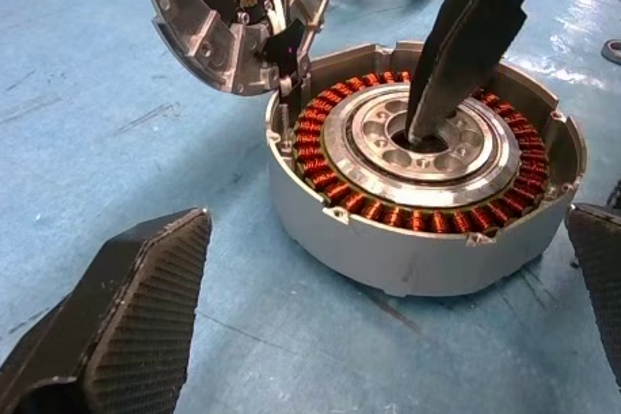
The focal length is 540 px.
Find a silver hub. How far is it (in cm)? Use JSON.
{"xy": [468, 163], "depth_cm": 15.3}
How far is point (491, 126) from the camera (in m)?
0.165
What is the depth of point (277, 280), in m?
0.150
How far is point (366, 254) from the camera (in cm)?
13.4
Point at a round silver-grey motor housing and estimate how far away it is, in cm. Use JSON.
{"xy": [395, 259], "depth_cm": 13.2}
